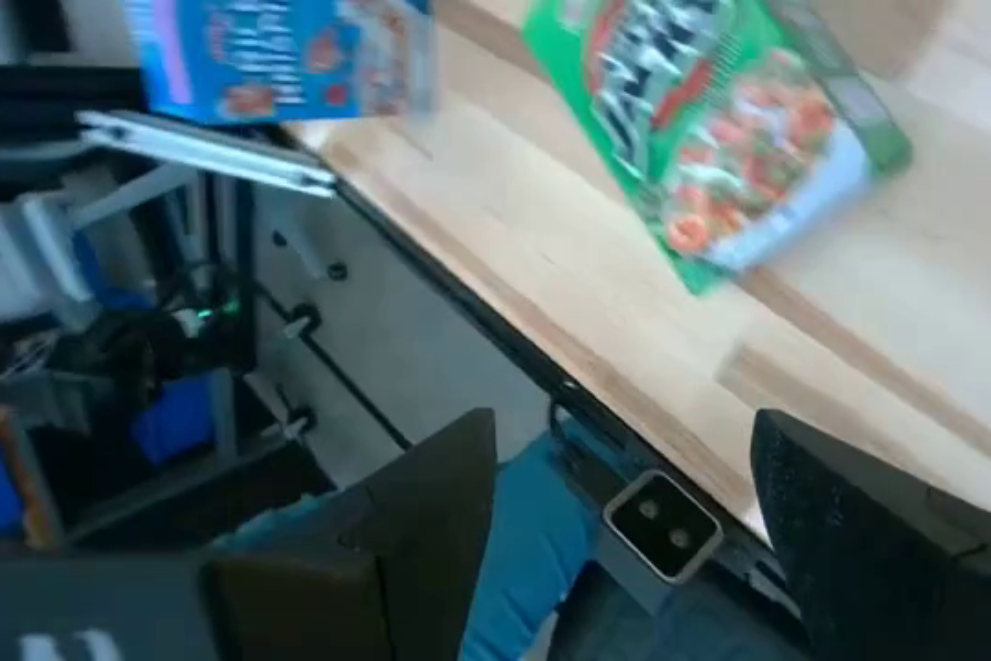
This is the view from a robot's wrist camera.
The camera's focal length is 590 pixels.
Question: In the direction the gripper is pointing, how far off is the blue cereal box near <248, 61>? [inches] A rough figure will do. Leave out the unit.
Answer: 7

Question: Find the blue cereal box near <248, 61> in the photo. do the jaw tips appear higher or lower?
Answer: lower

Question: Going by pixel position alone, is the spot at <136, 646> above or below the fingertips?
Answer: below

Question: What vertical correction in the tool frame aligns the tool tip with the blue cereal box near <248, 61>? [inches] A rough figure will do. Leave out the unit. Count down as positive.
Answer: -3

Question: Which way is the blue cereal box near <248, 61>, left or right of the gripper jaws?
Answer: left

